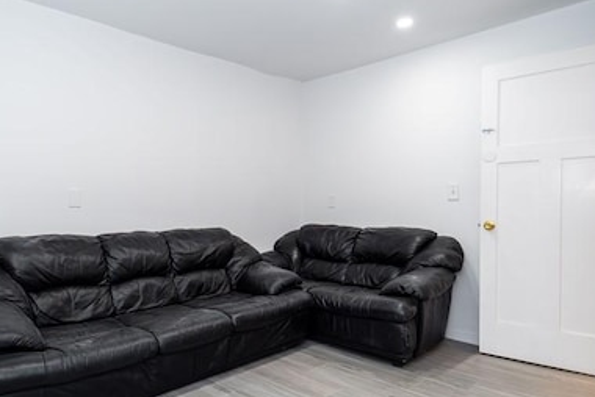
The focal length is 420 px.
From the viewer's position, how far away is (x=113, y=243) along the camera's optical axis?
2952 millimetres

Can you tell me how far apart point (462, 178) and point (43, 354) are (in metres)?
3.39

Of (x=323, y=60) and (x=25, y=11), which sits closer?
(x=25, y=11)

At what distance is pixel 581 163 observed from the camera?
3.18 m

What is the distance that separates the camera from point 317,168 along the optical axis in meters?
4.86

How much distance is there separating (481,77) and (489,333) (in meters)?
2.03

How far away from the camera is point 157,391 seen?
7.75ft

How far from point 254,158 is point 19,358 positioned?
10.1 ft

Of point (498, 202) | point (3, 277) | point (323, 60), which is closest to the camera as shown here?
point (3, 277)

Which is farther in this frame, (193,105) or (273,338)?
(193,105)

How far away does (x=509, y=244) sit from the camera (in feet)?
11.1

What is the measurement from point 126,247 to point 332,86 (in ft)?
9.49

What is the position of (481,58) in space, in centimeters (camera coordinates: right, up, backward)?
(147, 115, -375)

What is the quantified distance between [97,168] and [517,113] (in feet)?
10.6

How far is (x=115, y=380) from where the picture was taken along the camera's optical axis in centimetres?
215

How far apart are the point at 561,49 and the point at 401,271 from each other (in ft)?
6.62

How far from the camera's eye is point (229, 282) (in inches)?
140

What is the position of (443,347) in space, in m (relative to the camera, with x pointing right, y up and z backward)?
(1.16, -1.24, -3.58)

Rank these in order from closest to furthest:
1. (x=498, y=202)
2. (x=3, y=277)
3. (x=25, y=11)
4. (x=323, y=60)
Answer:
(x=3, y=277) < (x=25, y=11) < (x=498, y=202) < (x=323, y=60)

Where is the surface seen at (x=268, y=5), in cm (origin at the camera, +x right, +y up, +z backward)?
(-23, 137, -302)

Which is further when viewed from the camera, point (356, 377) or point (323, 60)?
point (323, 60)

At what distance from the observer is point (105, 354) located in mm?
2078

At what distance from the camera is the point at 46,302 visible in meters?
2.46
